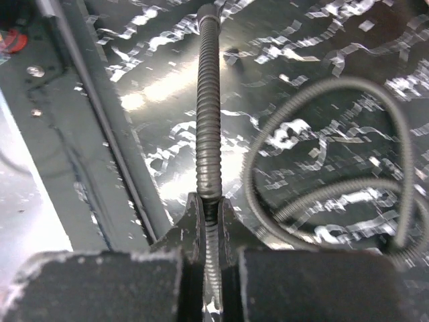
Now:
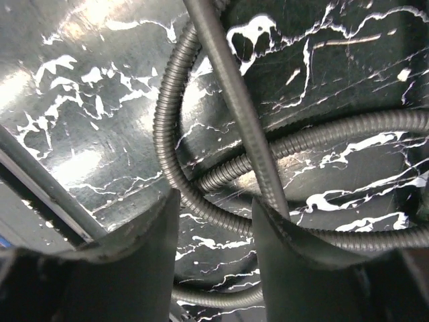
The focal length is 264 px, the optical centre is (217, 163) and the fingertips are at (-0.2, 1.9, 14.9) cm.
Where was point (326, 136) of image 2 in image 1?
[332, 189]
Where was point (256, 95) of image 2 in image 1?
[295, 161]
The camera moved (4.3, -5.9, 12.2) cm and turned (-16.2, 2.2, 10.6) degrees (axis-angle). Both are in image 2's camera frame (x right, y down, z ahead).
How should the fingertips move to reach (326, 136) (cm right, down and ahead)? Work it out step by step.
Same point in image 1: (332, 189)
Lens distortion: small
Without the rotation = (332, 189) rotated by (16.2, -2.2, -10.6) degrees = (319, 93)
Parallax in y = 93 − 136 = -43 px
Pixels from centre = 93 − 163 = -70 px
Depth = (focal length × move down − pixels from centre × move ahead) ÷ parallax = (264 × (-5.9) − (-70) × 12.2) ÷ (-43) = (-1557.6 − (-854)) ÷ (-43) = -703.6 ÷ (-43) = 16.4 cm
Right of the camera = (x − centre x) × depth ÷ focal length = (326 − 217) × 16.4 ÷ 264 = 6.8 cm
Down from the camera = (y − centre y) × depth ÷ focal length = (136 − 163) × 16.4 ÷ 264 = -1.7 cm
Offset = (right, down, depth) − fingertips = (6.8, -1.7, 16.4) − (-0.2, 1.9, 14.9) = (7.0, -3.6, 1.5) cm
Is that point where the fingertips would close? no
